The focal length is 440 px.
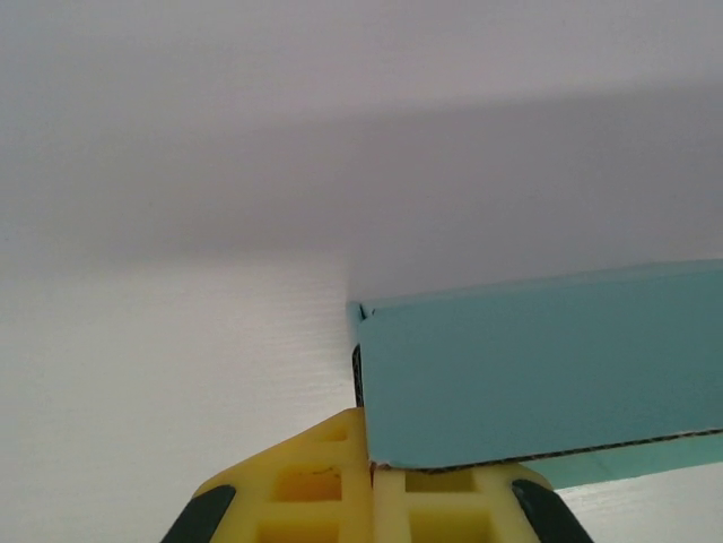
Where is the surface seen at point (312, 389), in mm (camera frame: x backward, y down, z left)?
(-198, 53, 20)

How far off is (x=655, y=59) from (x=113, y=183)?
0.252 metres

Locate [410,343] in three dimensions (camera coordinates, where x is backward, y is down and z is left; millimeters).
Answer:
(-75, 12, -9)

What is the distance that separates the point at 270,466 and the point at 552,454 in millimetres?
45

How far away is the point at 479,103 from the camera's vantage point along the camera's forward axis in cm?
19.9

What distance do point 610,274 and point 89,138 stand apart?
23.9 cm

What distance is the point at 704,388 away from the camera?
0.224ft

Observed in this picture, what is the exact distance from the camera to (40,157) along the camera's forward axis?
0.621 feet

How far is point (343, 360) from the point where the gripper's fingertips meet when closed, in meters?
0.106

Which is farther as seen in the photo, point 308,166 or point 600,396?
point 308,166

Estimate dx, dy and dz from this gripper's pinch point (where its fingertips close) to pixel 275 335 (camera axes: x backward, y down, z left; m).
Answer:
(-0.104, -0.006, 0.039)

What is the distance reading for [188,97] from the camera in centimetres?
19.2

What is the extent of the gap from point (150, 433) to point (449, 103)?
0.650 feet

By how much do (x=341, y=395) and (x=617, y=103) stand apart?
184 mm

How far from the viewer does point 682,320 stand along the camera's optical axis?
7.4 cm

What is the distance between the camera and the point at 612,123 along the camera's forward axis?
0.202 metres

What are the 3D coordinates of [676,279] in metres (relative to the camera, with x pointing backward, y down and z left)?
(-0.077, 0.001, -0.056)

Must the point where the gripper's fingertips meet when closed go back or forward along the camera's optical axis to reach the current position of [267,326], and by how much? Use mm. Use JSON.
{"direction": "forward", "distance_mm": 103}

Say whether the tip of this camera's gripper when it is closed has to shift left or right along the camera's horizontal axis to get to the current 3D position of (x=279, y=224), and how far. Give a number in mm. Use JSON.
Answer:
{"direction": "left", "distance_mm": 37}

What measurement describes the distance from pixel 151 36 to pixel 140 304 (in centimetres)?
11.6

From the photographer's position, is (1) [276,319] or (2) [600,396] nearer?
(2) [600,396]

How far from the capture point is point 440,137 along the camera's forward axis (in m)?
0.198

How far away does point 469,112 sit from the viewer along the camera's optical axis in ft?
0.652

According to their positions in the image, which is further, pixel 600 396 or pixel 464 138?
pixel 464 138

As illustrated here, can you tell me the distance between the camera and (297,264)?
0.645 ft
